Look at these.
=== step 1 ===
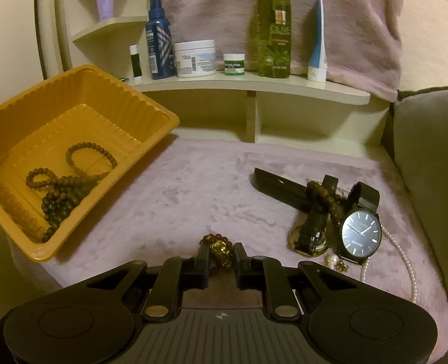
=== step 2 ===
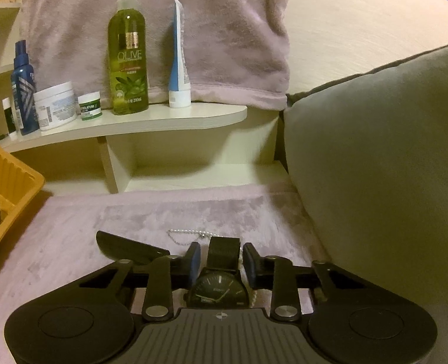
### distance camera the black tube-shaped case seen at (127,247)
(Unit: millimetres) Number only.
169

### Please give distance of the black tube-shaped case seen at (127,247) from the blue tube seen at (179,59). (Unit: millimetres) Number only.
207

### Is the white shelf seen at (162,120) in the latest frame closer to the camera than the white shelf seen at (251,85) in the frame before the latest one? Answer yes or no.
yes

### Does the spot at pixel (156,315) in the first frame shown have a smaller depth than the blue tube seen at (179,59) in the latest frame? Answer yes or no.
yes

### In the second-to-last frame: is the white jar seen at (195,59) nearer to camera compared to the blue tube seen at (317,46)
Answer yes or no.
no

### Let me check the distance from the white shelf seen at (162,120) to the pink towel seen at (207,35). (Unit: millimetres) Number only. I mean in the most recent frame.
134

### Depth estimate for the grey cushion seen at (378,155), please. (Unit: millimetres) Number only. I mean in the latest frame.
130

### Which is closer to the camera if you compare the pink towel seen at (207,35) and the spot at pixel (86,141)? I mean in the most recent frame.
pink towel seen at (207,35)

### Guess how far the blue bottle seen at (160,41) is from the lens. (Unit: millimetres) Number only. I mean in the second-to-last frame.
288

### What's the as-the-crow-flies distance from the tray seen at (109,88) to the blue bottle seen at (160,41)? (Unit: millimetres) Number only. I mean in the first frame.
112

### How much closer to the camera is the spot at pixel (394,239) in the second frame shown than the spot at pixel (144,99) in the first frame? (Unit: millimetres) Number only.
197

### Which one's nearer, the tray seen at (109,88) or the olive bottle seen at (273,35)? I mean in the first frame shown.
olive bottle

